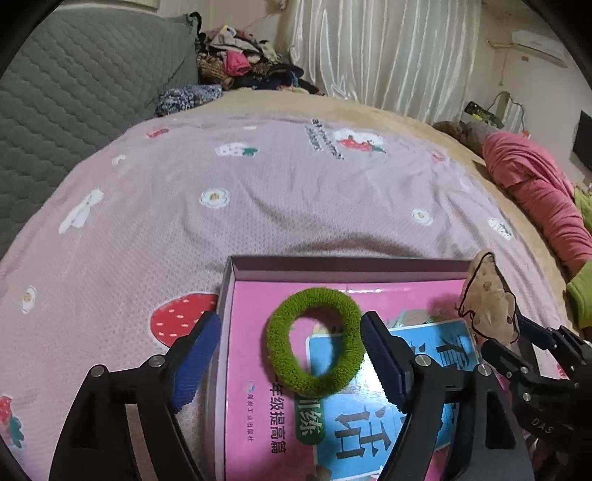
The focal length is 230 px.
Is the book-lined box seen at column 344, row 265 further away from the camera than point column 337, row 141? True or false? False
How far apart, point to point, are the book-lined box seen at column 344, row 265 and point column 286, row 342? Answer in inches. Roughly 3.2 in
is point column 279, row 315 closer than 10 in to the camera
True or false? True
Work out how much farther point column 207, row 84 lies from the camera than point column 286, row 342 does. Answer in inches. Roughly 35.3 in
Report the depth value at point column 425, row 346. Answer in inches. Roughly 6.4 in
